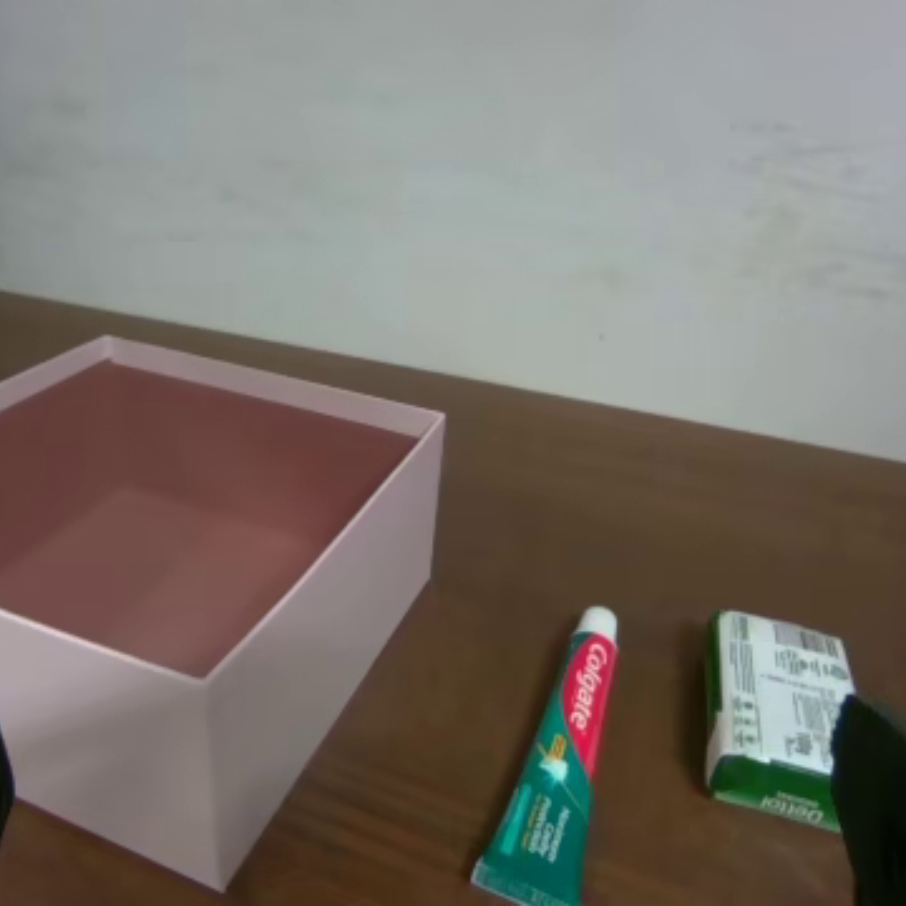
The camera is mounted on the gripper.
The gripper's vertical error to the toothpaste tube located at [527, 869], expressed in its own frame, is 16.1 cm down.
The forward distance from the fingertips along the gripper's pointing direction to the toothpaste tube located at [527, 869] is 11.1 cm.
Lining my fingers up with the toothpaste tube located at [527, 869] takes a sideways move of 4.0 cm to the right.
